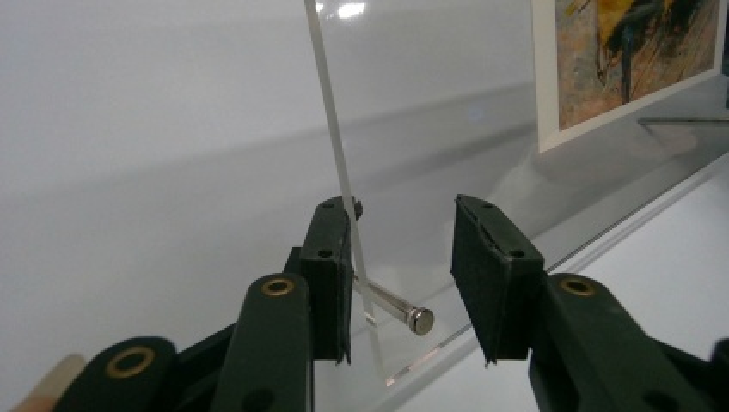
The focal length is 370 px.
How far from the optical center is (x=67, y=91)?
0.182m

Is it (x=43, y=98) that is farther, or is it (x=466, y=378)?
(x=43, y=98)

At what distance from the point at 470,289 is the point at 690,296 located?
186 mm

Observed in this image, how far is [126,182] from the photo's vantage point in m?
0.159

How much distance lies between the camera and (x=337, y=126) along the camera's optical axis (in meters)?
0.217

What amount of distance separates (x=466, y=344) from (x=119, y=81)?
0.701 ft

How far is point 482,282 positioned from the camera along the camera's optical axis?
85mm

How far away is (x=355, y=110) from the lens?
9.04 inches

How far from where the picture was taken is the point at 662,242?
22.1 centimetres

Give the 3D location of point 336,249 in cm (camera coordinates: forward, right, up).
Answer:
(7.9, -0.6, -0.9)

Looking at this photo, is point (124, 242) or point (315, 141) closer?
point (124, 242)

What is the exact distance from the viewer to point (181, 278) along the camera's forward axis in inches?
5.53

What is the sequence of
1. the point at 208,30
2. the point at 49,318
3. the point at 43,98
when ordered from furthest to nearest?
the point at 208,30 → the point at 43,98 → the point at 49,318

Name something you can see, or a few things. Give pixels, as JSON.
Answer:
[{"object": "metal peg", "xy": [398, 309]}, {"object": "clear sheet", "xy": [334, 146]}]

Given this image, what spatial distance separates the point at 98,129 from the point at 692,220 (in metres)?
0.349

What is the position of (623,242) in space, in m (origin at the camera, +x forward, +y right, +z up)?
(0.213, 0.149, -0.021)

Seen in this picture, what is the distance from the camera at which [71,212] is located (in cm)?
14.6
